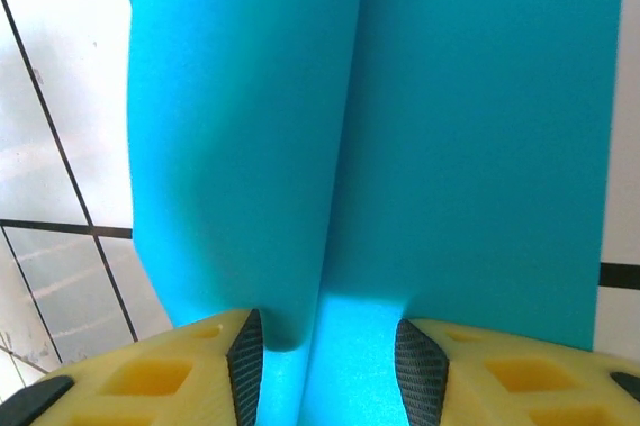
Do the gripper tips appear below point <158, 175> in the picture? yes
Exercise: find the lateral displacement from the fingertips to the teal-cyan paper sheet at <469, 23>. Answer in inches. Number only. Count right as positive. +0.6
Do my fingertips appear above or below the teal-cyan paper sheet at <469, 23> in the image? below
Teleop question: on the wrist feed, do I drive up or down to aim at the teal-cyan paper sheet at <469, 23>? up
